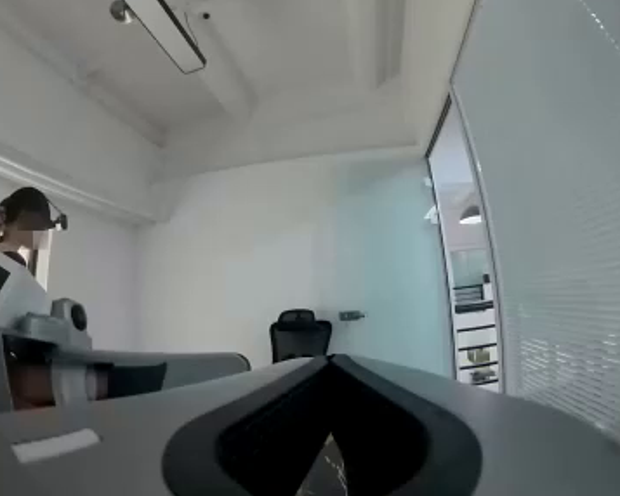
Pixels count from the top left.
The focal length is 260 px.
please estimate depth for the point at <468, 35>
3.0ft
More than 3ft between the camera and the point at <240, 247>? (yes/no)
yes
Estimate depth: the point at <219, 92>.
7.9ft
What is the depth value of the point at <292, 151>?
8.4ft
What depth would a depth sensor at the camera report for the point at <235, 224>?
8.3ft
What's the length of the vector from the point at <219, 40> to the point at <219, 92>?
1.7ft
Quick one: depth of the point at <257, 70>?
8.1ft
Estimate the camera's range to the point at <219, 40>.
6.7ft
